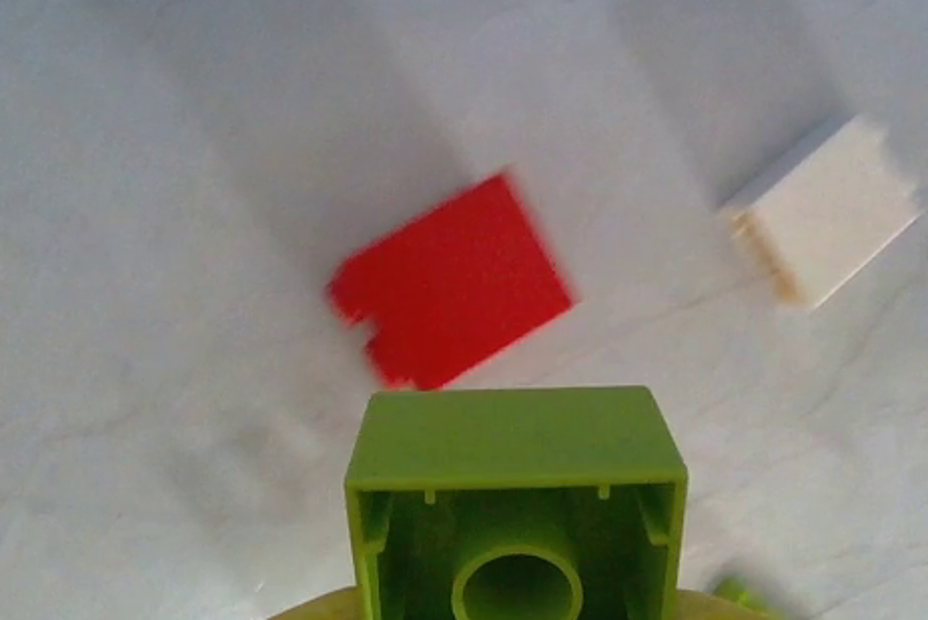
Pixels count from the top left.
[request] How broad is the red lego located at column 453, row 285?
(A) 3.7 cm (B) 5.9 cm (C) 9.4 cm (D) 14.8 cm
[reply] A
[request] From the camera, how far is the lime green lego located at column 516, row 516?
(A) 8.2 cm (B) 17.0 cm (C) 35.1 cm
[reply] A
